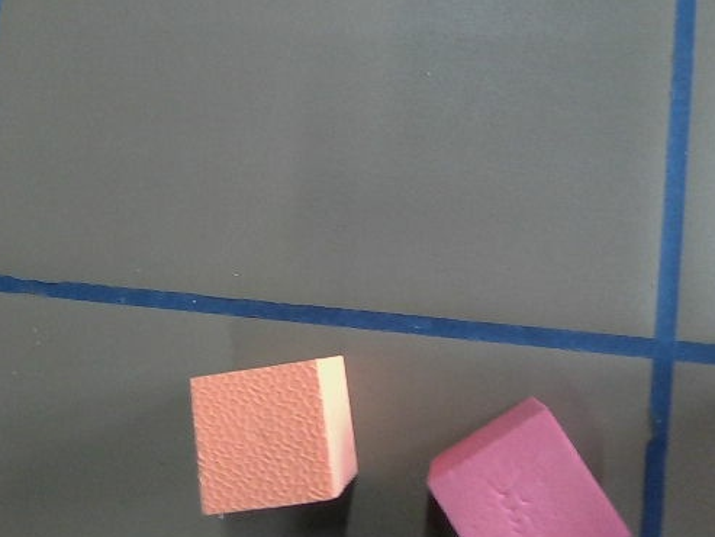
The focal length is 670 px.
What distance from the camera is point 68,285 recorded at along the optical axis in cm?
38.3

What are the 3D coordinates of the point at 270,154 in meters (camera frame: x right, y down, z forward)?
(-0.049, -0.064, 0.374)

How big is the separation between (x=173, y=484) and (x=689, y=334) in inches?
11.18

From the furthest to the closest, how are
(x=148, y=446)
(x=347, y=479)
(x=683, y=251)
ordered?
(x=148, y=446) → (x=683, y=251) → (x=347, y=479)

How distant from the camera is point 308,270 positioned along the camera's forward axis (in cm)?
36.8

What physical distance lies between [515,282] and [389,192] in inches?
3.27

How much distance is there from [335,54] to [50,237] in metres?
0.194

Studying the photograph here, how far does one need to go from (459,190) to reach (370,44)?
0.316 feet

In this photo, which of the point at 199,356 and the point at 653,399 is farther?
the point at 199,356

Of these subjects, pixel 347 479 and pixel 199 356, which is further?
pixel 199 356

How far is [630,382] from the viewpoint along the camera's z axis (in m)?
0.345

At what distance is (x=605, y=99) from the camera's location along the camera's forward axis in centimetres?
35.5

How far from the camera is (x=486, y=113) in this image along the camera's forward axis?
0.362 meters

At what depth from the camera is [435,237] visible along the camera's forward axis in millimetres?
361

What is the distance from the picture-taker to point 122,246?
0.380 meters

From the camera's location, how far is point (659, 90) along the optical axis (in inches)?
13.86

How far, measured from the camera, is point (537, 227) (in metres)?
0.355

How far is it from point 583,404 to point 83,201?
297mm

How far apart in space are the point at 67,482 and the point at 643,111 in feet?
1.225

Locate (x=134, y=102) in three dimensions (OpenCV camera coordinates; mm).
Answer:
(-129, -96, 385)

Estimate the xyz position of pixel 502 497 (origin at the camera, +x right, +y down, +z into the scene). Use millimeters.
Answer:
(61, 96, 285)

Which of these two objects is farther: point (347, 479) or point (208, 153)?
point (208, 153)

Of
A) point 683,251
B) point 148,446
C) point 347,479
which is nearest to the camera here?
point 347,479
